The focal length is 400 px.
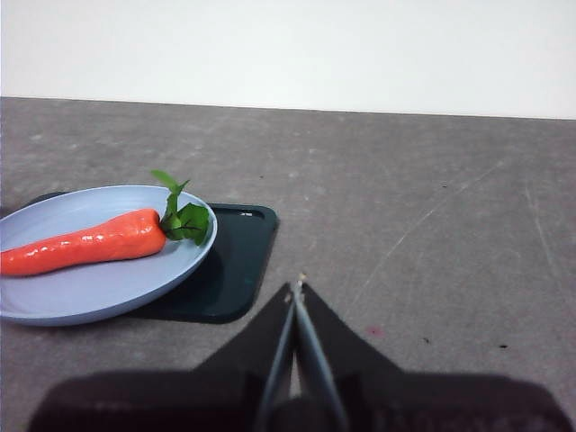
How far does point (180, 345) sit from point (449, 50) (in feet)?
2.085

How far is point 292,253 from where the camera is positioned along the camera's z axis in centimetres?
38.2

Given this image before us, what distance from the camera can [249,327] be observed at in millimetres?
97

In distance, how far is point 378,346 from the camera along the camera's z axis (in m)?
0.291

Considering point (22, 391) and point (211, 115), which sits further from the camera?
point (211, 115)

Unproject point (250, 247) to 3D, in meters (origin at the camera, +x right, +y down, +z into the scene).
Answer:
(-0.042, 0.030, 0.380)

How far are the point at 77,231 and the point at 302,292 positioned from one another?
282 mm

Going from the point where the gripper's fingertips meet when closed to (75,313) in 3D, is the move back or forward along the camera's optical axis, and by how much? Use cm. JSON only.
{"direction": "forward", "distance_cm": 14.7}

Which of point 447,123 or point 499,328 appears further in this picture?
point 447,123

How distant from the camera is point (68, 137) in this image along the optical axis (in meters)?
0.618

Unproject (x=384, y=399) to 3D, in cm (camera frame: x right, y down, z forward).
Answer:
(1.2, 2.4, 5.3)

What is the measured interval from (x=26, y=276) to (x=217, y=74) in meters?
0.515

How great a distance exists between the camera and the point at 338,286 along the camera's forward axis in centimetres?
34.3

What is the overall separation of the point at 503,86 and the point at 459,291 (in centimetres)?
51.1

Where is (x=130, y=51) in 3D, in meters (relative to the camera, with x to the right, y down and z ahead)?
(-0.297, -0.294, 0.734)

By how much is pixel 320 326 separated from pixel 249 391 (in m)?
0.038

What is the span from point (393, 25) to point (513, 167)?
308mm

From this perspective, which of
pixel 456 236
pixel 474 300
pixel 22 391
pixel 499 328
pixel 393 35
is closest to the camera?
pixel 22 391

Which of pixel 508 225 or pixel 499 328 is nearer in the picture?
pixel 499 328

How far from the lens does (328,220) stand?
0.430 metres

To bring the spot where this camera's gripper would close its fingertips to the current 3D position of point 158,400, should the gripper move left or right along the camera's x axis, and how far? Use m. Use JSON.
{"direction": "left", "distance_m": 0.019}

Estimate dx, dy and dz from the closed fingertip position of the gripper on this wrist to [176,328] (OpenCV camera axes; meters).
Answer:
(-0.089, 0.055, 0.180)

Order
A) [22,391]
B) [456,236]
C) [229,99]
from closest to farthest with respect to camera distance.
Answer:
[22,391]
[456,236]
[229,99]

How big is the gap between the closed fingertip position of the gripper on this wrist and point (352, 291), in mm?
224

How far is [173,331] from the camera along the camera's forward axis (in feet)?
0.985

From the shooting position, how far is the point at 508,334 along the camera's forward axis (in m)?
0.301

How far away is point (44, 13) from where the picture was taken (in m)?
0.714
